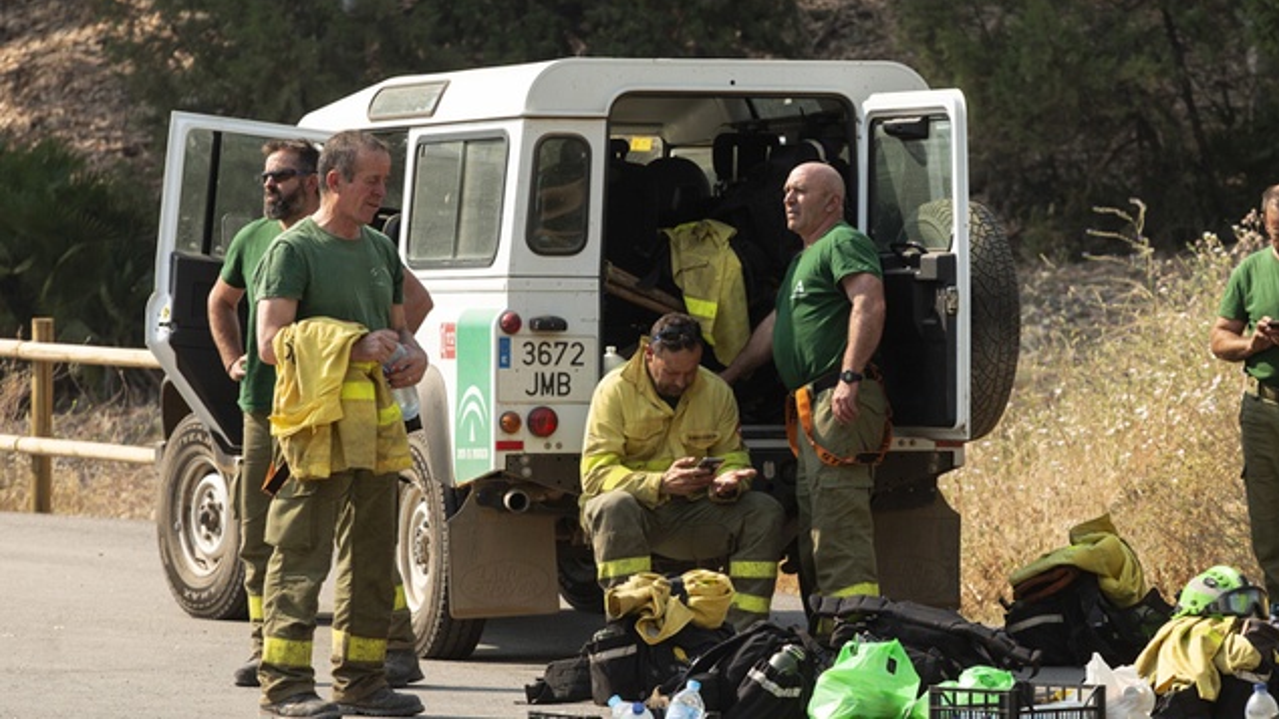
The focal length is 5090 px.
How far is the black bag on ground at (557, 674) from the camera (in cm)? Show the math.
Edge pixels: (524, 686), (591, 686)
Real size ≈ 22.3 cm
Size in the image = 591 − 524 = 67 px
Depth = focal length × real size ÷ size in the image = 5090 × 22.3 ÷ 67 = 1694.1 cm
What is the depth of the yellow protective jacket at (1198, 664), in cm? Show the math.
Edge pixels: (1136, 659), (1261, 661)
Real size ≈ 37.9 cm
Size in the image = √((1261 − 1136)² + (661 − 659)²) = 125 px
Depth = focal length × real size ÷ size in the image = 5090 × 37.9 ÷ 125 = 1543.3 cm
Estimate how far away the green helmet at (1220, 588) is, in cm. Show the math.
Edge pixels: (1175, 605), (1267, 604)
Real size ≈ 28.6 cm
Size in the image = √((1267 − 1175)² + (605 − 604)²) = 92 px
Depth = focal length × real size ÷ size in the image = 5090 × 28.6 ÷ 92 = 1582.3 cm
